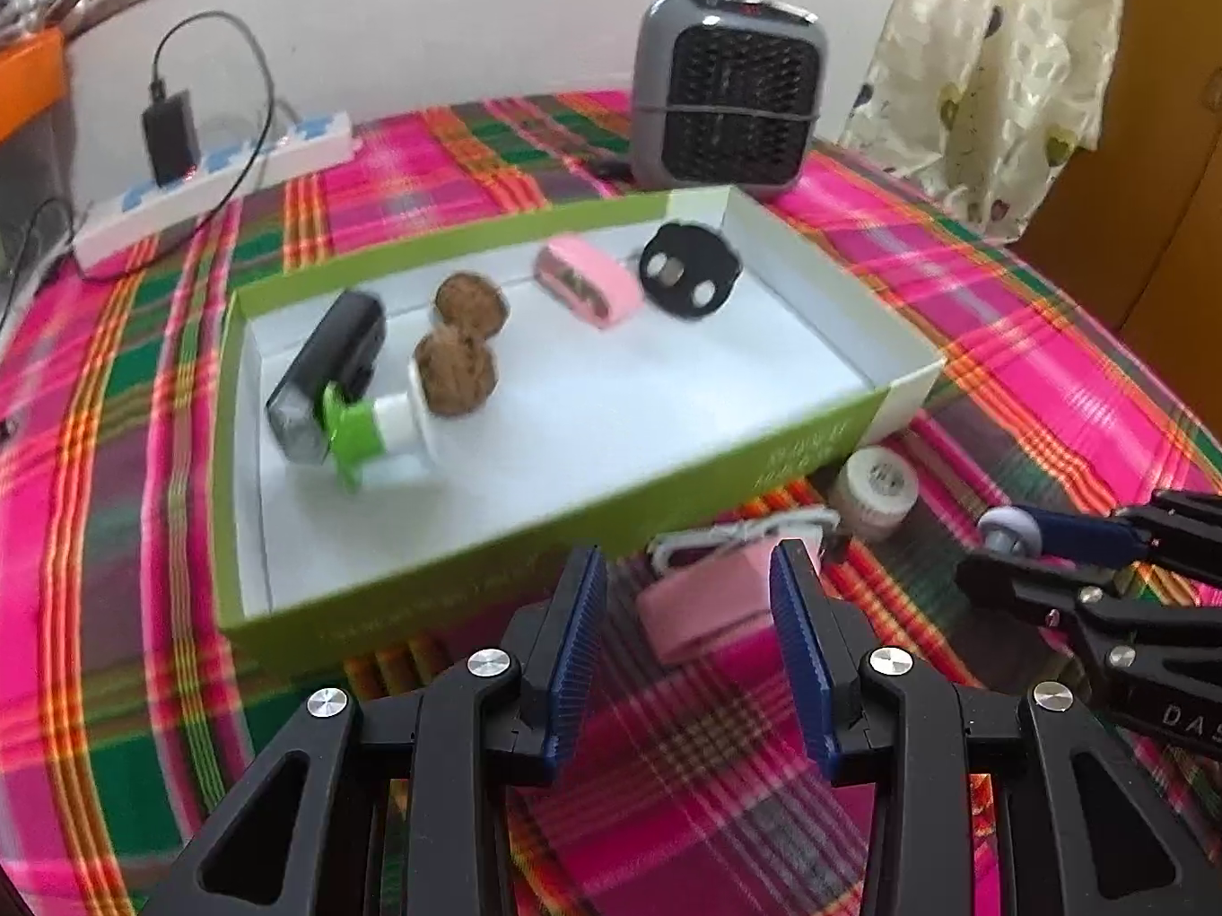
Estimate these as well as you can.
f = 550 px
If the black flashlight near (x=329, y=362) and the pink clip near (x=589, y=282) were packed in a box in reverse order from how the photo shows them, which side would the pink clip near (x=589, y=282) be on, left or right?
left
If a scanner read the photo column by column starting from the right, which would it reach first: the pink clip near (x=589, y=282) or the black flashlight near (x=329, y=362)?
the pink clip
If someone said the green-white spool near (x=370, y=434) is farther from the camera than the pink clip near (x=589, y=282), would they be right or wrong?
wrong
Sorting detections by x ascending, would the green-white spool near (x=370, y=434) come after or before an object sitting exactly at the image centre?
before
